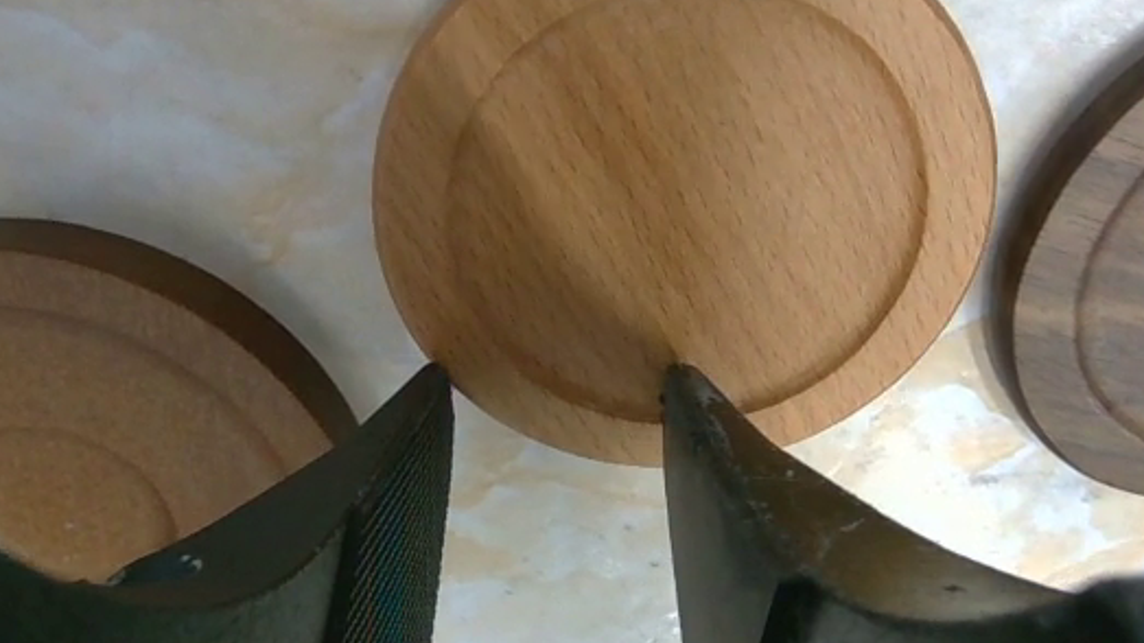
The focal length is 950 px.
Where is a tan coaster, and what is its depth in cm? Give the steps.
Position in the image: (687, 149)
Edge pixels: (376, 221), (991, 131)
Span in pixels = sqrt((991 - 376)^2 + (221 - 131)^2) = 622 px
Real span ≈ 8.8 cm
Depth = focal length * real span / span in pixels = 950 * 8.8 / 622 = 13.4 cm
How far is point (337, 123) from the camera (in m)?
0.138
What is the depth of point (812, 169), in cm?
13.4
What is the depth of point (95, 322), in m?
0.143
